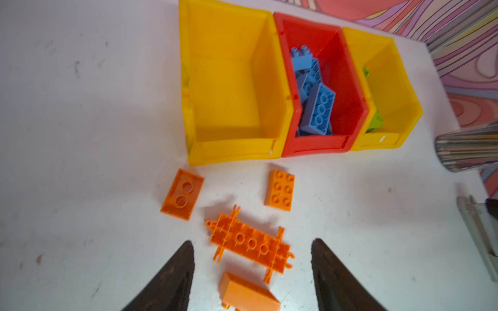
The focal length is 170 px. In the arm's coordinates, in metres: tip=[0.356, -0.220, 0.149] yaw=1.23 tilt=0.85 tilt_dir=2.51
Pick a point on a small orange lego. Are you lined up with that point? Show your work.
Small orange lego: at (179, 204)
Spot straight below the gripper: (217, 234)
Error right in the image ≈ -0.045 m
Error up in the image ≈ 0.030 m
Image right, in the arm's axes = (cos(yaw), sin(yaw)) = (cos(1.23), sin(1.23)) = (0.334, 0.942)
Image up, in the arm's axes = (-sin(yaw), cos(yaw)) = (-0.942, 0.334)
Move = error right * image right + error up * image up = -0.045 * (0.334, 0.942) + 0.030 * (-0.942, 0.334) = (-0.043, -0.032) m
Target = tip + move = (0.356, -0.220) + (-0.043, -0.032) = (0.313, -0.252) m
Distance to move = sqrt((-0.043)^2 + (-0.032)^2) = 0.054 m
Lined up (within 0.02 m)? 0.054 >= 0.02, so no
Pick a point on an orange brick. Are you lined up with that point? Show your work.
Orange brick: at (241, 295)
Spot straight below the gripper: (217, 234)
Error right in the image ≈ 0.027 m
Error up in the image ≈ -0.054 m
Image right, in the arm's axes = (cos(yaw), sin(yaw)) = (cos(1.23), sin(1.23)) = (0.334, 0.942)
Image up, in the arm's axes = (-sin(yaw), cos(yaw)) = (-0.942, 0.334)
Move = error right * image right + error up * image up = 0.027 * (0.334, 0.942) + (-0.054) * (-0.942, 0.334) = (0.060, 0.007) m
Target = tip + move = (0.356, -0.220) + (0.060, 0.007) = (0.416, -0.213) m
Distance to move = sqrt(0.060^2 + 0.007^2) = 0.060 m
Lined up (within 0.02 m)? 0.060 >= 0.02, so no
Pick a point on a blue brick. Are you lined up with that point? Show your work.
Blue brick: at (315, 122)
Spot straight below the gripper: (217, 234)
Error right in the image ≈ 0.123 m
Error up in the image ≈ 0.134 m
Image right, in the arm's axes = (cos(yaw), sin(yaw)) = (cos(1.23), sin(1.23)) = (0.334, 0.942)
Image up, in the arm's axes = (-sin(yaw), cos(yaw)) = (-0.942, 0.334)
Move = error right * image right + error up * image up = 0.123 * (0.334, 0.942) + 0.134 * (-0.942, 0.334) = (-0.085, 0.161) m
Target = tip + move = (0.356, -0.220) + (-0.085, 0.161) = (0.271, -0.059) m
Distance to move = sqrt((-0.085)^2 + 0.161^2) = 0.182 m
Lined up (within 0.02 m)? 0.182 >= 0.02, so no
